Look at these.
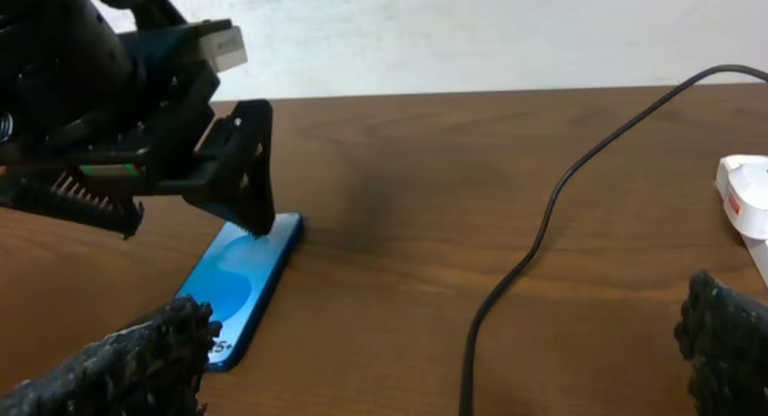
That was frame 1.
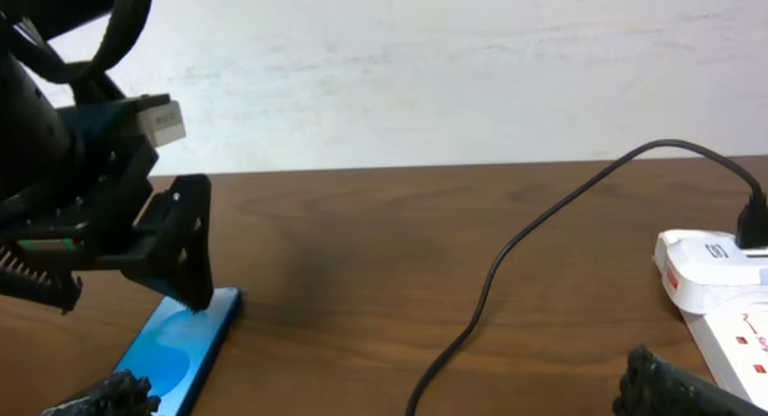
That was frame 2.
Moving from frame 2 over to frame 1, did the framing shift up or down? down
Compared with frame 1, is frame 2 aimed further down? no
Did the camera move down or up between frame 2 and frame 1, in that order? down
